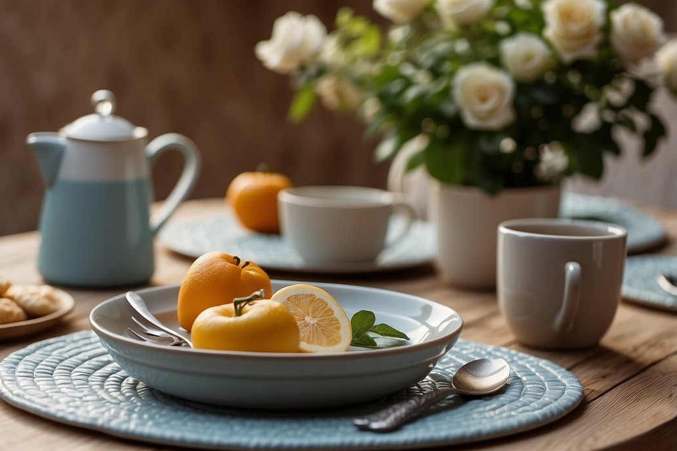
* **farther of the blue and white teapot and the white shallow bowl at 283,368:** The blue and white teapot
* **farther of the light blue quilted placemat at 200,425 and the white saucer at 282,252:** The white saucer
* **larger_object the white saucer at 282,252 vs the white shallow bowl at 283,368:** The white saucer
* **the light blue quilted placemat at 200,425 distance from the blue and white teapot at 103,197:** 15.4 in
